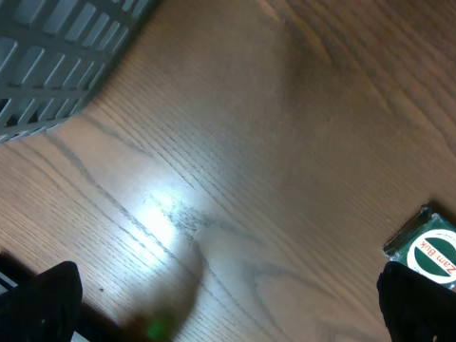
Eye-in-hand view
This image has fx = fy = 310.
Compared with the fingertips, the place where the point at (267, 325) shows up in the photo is lower.
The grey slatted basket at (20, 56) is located 163 mm from the end effector's fingertips.
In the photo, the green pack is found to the right of the gripper.
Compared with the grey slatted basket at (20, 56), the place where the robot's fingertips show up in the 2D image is lower.
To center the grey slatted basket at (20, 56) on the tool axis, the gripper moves 112 mm left and 55 mm up.
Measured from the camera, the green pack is 293 mm away.
